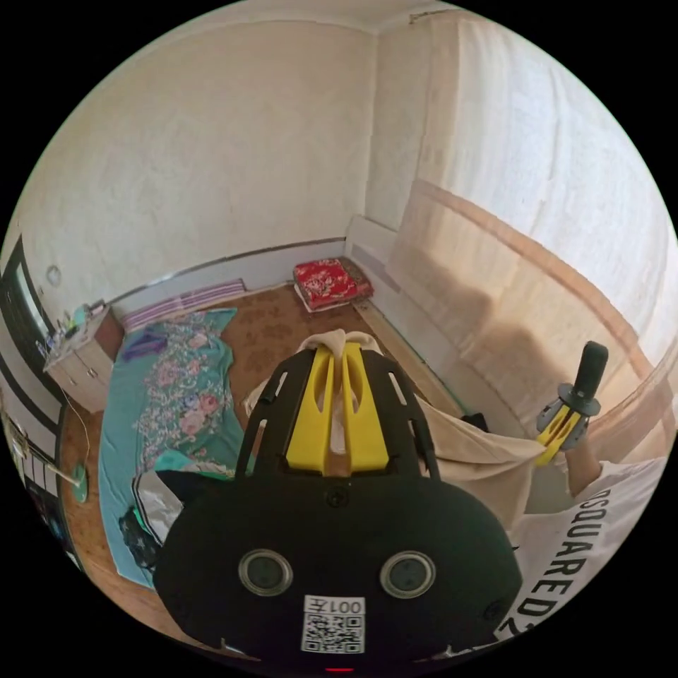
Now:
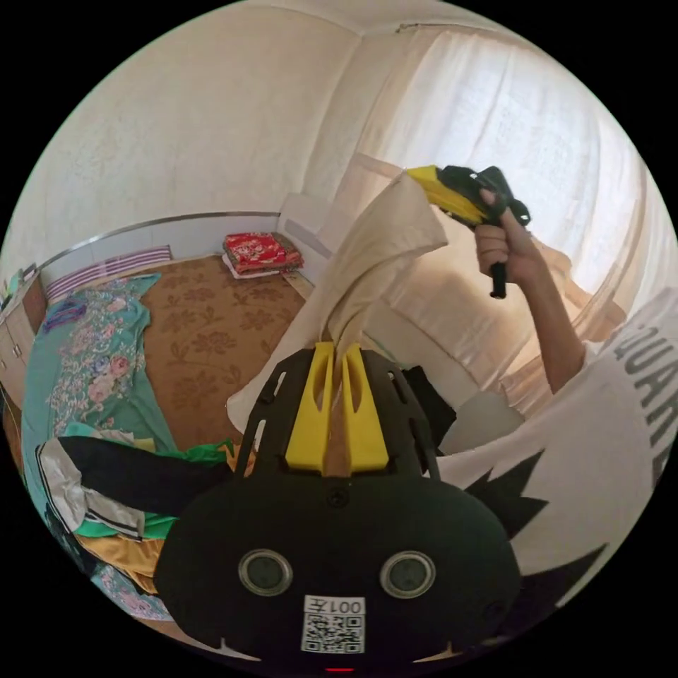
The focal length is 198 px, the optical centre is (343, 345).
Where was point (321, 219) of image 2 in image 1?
[389, 249]
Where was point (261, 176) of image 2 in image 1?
[322, 204]
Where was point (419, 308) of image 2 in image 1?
[487, 361]
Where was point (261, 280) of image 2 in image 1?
[334, 313]
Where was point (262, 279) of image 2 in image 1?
[334, 311]
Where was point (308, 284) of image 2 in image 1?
[378, 314]
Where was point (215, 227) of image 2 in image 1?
[283, 257]
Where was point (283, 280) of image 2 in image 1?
[354, 311]
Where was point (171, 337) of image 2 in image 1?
[254, 378]
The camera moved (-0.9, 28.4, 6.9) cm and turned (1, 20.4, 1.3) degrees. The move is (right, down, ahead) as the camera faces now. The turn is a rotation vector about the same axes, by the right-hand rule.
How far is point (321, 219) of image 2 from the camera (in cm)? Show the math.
Match in image 1: (389, 249)
Lens distortion: too large to triangulate
Estimated depth ≈ 142.1 cm
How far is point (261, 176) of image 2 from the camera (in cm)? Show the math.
Match in image 1: (322, 204)
Lens distortion: too large to triangulate
Estimated depth ≈ 132.9 cm
